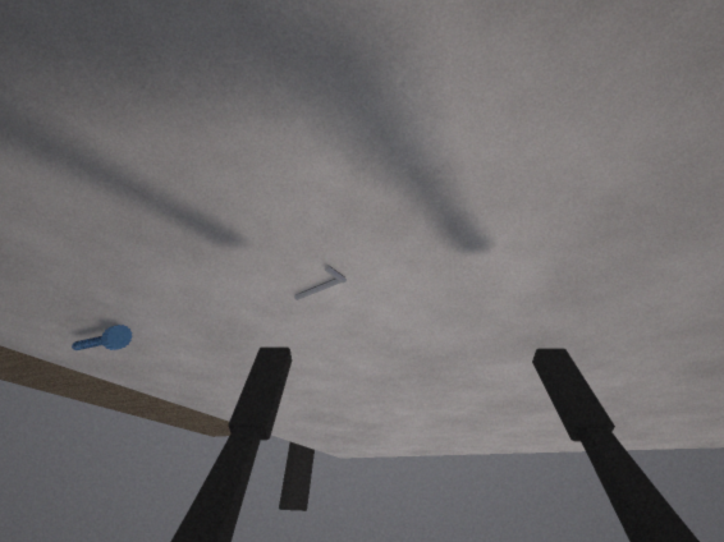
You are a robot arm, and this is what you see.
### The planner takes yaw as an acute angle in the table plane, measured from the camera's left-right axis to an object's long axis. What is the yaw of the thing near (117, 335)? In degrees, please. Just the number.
25

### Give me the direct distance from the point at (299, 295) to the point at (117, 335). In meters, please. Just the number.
0.124

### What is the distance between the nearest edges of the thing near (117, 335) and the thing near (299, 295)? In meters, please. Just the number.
0.119

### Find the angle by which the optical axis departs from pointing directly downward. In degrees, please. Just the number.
55

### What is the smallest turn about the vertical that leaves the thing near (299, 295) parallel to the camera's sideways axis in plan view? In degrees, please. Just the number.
38

